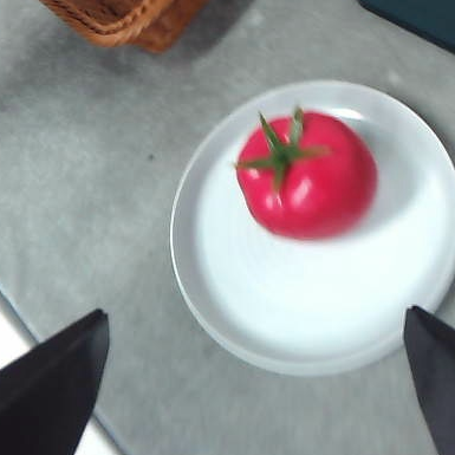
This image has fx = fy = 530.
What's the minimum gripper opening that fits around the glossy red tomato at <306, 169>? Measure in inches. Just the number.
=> 3.1
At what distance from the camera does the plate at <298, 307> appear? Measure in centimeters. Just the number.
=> 33.0
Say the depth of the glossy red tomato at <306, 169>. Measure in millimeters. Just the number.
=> 287
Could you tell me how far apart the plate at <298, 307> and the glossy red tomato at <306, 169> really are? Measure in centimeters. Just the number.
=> 9.4
